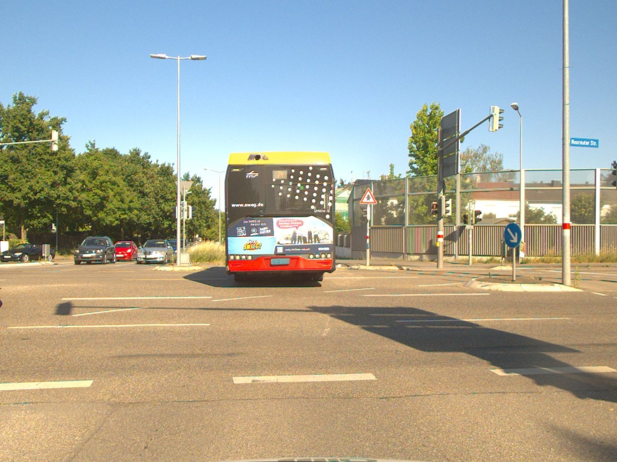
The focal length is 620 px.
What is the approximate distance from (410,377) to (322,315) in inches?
162

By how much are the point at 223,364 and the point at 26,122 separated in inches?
2070

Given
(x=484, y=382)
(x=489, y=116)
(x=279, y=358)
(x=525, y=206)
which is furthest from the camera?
(x=525, y=206)

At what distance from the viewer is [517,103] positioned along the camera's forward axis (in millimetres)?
34830

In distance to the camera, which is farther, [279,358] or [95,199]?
[95,199]

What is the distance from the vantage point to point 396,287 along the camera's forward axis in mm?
14850

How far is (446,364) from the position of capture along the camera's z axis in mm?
7070

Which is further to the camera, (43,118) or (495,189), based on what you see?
(43,118)

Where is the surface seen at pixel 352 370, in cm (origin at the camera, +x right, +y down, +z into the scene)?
(48, 144, 676)

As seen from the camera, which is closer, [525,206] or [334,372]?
[334,372]

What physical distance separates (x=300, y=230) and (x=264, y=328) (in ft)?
15.9

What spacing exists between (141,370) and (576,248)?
1347 inches

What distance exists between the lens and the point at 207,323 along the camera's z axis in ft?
31.6

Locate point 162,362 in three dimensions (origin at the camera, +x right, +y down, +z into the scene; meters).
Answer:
(-1.66, 1.43, 7.06)

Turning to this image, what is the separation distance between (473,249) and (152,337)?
32544 mm

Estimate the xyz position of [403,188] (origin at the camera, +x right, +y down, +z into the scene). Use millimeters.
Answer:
(6816, -2898, 44715)

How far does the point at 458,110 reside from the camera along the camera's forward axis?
27.8 meters

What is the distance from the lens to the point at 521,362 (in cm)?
718

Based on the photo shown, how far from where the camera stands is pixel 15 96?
5420cm

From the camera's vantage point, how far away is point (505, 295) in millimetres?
13220

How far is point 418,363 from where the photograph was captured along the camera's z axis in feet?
23.5

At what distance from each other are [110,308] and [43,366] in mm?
4394

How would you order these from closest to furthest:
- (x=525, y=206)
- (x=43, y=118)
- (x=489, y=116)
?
(x=489, y=116) → (x=525, y=206) → (x=43, y=118)
